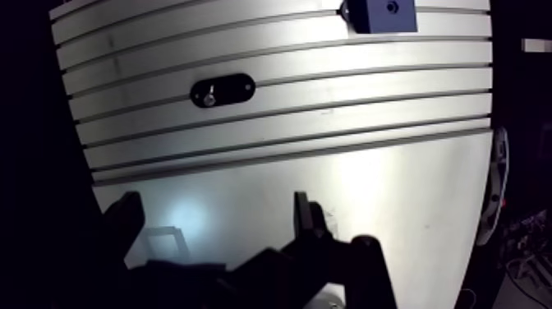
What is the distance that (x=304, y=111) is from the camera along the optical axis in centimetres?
50.8

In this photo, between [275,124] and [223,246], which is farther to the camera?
[223,246]

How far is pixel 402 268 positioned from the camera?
635mm

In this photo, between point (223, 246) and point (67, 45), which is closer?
point (67, 45)

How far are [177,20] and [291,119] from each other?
9.70 inches

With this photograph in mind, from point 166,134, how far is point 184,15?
0.203m

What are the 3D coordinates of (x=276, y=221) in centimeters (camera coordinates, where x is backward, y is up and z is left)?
(-57.4, -10.7, -0.7)

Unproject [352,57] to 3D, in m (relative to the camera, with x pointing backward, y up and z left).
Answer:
(-0.472, 0.168, -0.128)

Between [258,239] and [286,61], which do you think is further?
[258,239]

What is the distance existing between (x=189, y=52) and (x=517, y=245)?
227.1 centimetres

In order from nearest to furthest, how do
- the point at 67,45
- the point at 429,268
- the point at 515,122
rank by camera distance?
the point at 67,45, the point at 429,268, the point at 515,122

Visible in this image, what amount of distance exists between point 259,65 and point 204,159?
0.610 ft

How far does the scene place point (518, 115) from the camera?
1498 millimetres

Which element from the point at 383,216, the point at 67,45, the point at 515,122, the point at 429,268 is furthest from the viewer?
the point at 515,122

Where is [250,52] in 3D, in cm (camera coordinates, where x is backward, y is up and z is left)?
(-47.4, 17.4, 3.5)

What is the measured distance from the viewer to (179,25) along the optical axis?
1.468 feet

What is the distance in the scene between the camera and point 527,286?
1.608 meters

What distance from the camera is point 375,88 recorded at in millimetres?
492

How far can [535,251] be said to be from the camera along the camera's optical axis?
5.105 feet

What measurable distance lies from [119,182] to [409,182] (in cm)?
54.5

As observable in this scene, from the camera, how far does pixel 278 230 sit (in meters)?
0.582

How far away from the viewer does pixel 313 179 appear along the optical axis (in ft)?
1.781

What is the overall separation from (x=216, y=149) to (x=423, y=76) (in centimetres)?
38.0
